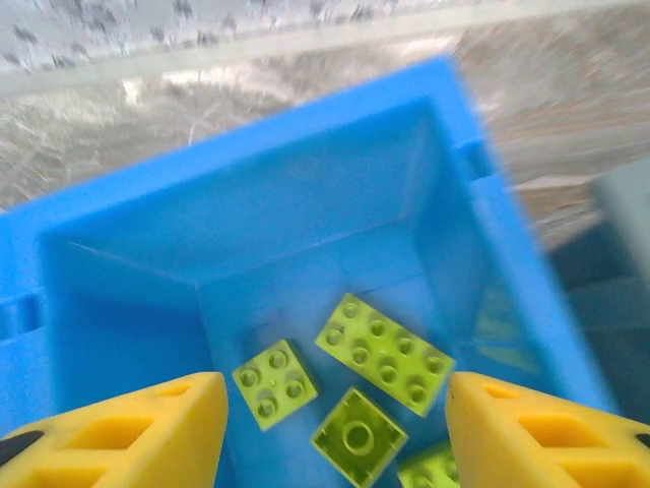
Q1. How far must I push the gripper forward so the fingertips line up with the blue bin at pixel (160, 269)?
A1. 0.10 meters

Q2. How far off is the small lime-green brick at pixel (276, 386) from whoever took this picture?
A2. 0.19 meters

Q3. Report the distance the green brick at pixel (360, 336) lies ahead of the fingertips along the gripper's heading.
A3. 0.09 meters

Q4. Where does the blue bin sit laterally compared with the fingertips?
A4. left: 0.08 meters

Q5. Sideways distance, fingertips to the small lime-green brick at pixel (276, 386)?
A5. left: 0.03 meters

Q6. Determine whether the gripper is lined up with the green brick at pixel (360, 336) to a tolerance of 0.04 meters.
A6. nope

